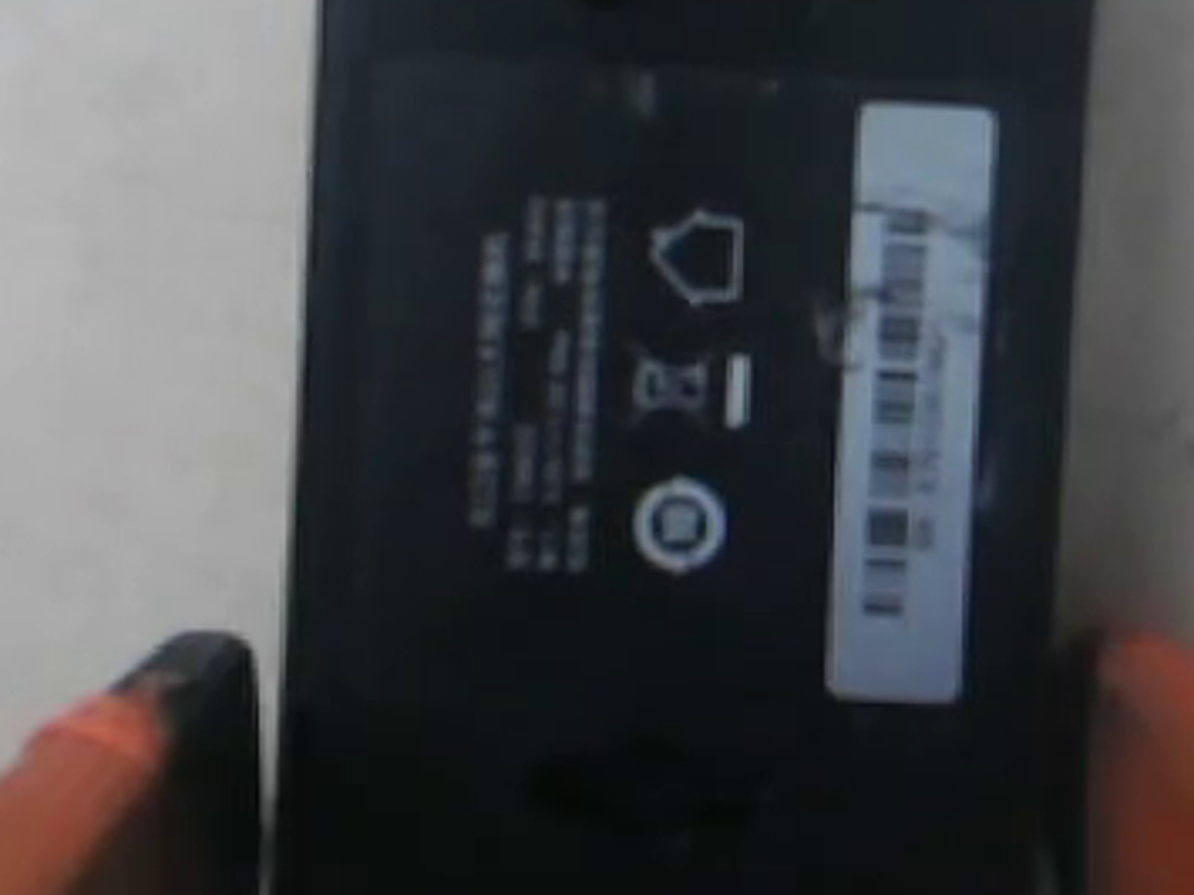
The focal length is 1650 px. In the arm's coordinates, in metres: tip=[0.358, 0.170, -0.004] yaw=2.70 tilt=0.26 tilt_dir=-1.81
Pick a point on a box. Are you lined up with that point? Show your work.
Box: at (701, 95)
Spot straight below the gripper: (676, 750)
Offset right in the image ≈ 0.001 m
Offset up in the image ≈ 0.047 m
Image right, in the arm's axes = (cos(yaw), sin(yaw)) = (cos(2.70), sin(2.70)) = (-0.904, 0.427)
Image up, in the arm's axes = (-sin(yaw), cos(yaw)) = (-0.427, -0.904)
Move = offset right × image right + offset up × image up = 0.001 × (-0.904, 0.427) + 0.047 × (-0.427, -0.904) = (-0.021, -0.042) m
Target = tip + move = (0.358, 0.170) + (-0.021, -0.042) = (0.337, 0.128) m
Distance to move = √((-0.021)² + (-0.042)²) = 0.047 m
Lined up (within 0.02 m)? 0.047 ≥ 0.02, so no
